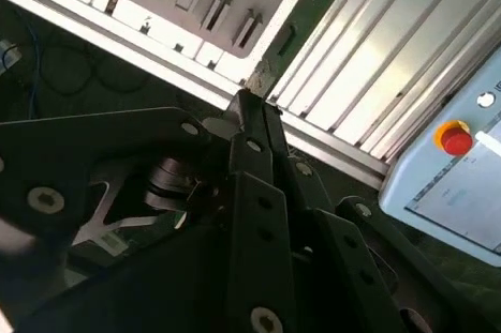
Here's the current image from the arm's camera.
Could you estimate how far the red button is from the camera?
about 439 mm

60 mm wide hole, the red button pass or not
yes

